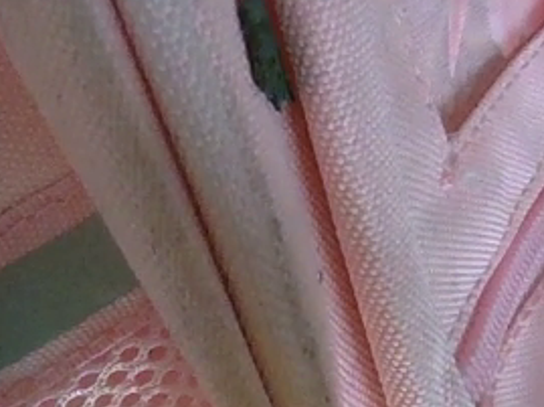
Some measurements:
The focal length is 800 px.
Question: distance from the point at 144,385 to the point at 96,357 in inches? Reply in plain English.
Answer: The real-world distance between the point at 144,385 and the point at 96,357 is approximately 0.3 inches.

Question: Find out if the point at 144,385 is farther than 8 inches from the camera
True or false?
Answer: False.

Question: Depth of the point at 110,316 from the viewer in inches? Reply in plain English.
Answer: The camera sees the point at 110,316 at a depth of 4.0 inches.

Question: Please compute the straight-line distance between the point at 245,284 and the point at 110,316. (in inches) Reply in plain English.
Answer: The point at 110,316 lies at a distance from the point at 245,284 of about 1.1 inches.

